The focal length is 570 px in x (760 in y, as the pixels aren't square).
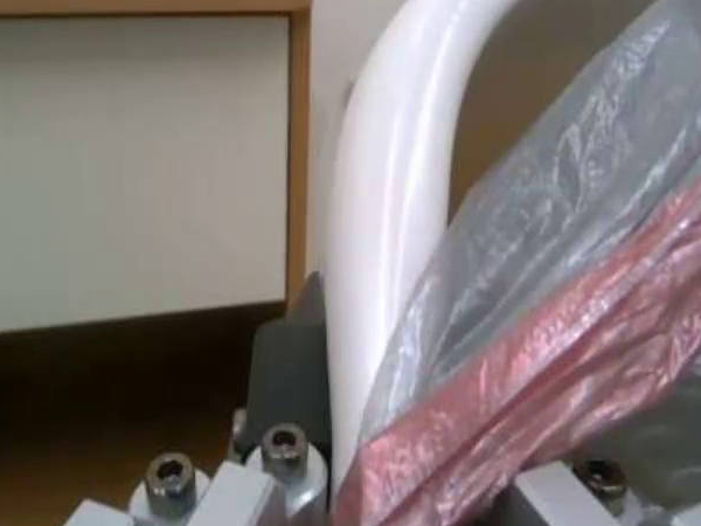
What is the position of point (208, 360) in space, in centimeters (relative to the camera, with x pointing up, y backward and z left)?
(-9.4, -71.9, 18.4)

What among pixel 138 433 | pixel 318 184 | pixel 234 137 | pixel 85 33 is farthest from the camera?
pixel 318 184

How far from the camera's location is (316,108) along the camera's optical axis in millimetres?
709

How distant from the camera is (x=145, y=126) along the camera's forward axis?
1.091ft

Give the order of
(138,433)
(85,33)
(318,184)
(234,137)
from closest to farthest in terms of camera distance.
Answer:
(85,33) < (234,137) < (138,433) < (318,184)

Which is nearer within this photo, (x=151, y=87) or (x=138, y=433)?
(x=151, y=87)

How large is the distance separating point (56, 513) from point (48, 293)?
0.258 meters

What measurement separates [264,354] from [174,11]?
0.239 meters

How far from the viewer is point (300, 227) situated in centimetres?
39.2

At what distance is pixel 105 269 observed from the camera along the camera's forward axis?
353 millimetres

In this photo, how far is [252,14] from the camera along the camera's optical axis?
33.0cm

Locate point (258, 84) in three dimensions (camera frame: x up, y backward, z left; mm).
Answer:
(81, -346, 56)

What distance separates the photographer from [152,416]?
0.636 metres

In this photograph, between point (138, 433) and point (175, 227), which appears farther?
point (138, 433)

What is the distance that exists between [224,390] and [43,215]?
37.6cm

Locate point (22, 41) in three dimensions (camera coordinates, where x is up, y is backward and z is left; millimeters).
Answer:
(90, -296, 177)

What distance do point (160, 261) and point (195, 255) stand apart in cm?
2.3

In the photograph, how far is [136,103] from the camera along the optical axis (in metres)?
0.326

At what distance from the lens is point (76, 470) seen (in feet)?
1.847

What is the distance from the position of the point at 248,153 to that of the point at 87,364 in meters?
0.448

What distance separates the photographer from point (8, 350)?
666 millimetres

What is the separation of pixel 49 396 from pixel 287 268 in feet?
1.362

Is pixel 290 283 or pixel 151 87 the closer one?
pixel 151 87
